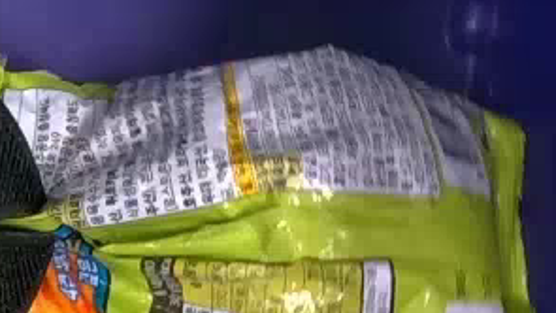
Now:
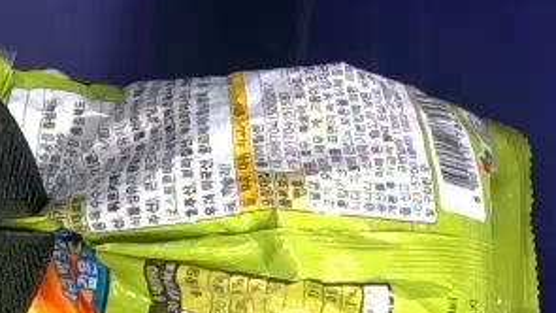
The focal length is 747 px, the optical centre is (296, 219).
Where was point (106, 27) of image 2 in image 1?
out of view
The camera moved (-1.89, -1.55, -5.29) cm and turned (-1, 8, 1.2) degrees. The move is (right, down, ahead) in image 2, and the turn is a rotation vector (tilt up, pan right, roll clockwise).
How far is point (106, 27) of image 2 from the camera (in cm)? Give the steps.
In image 1: out of view, so can't triangulate
Estimated depth ≈ 28.6 cm
